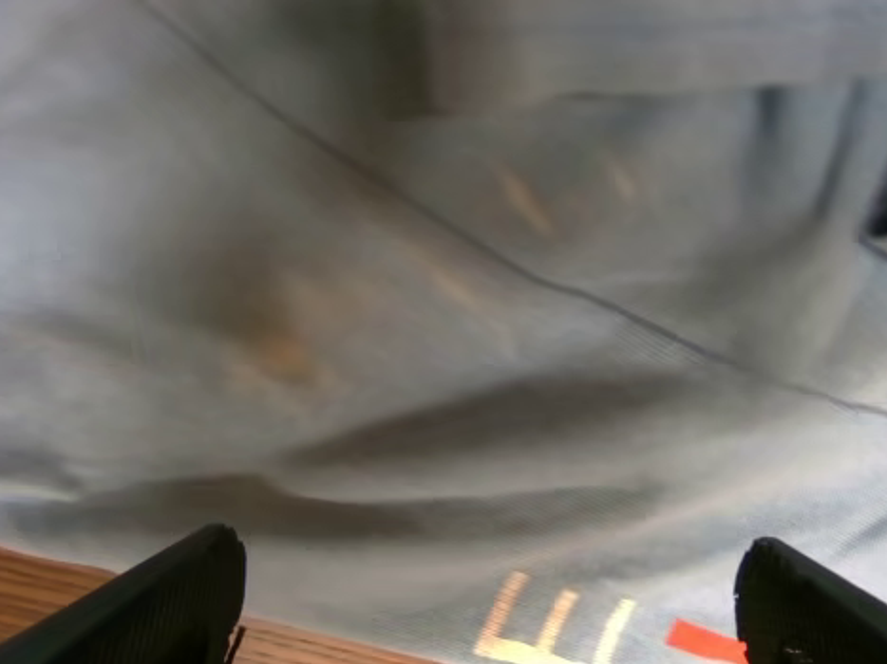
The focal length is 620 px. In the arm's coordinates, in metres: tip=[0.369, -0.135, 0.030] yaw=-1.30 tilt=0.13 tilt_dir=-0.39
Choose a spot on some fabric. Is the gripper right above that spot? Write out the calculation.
Fabric: pixel (508, 350)
Spot straight below the gripper: (478, 448)
Error right in the picture ≈ 0.006 m
Error up in the picture ≈ 0.022 m
Picture right, in the arm's axes = (cos(yaw), sin(yaw)) = (cos(-1.30), sin(-1.30)) = (0.267, -0.964)
Picture up, in the arm's axes = (-sin(yaw), cos(yaw)) = (0.964, 0.267)
Move = error right × picture right + error up × picture up = 0.006 × (0.267, -0.964) + 0.022 × (0.964, 0.267) = (0.023, 0.000) m
Goal = tip + move = (0.369, -0.135) + (0.023, 0.000) = (0.392, -0.135) m
Length of the move = √(0.023² + 0.000²) = 0.023 m
Lined up (within 0.02 m)? 0.023 ≥ 0.02, so no
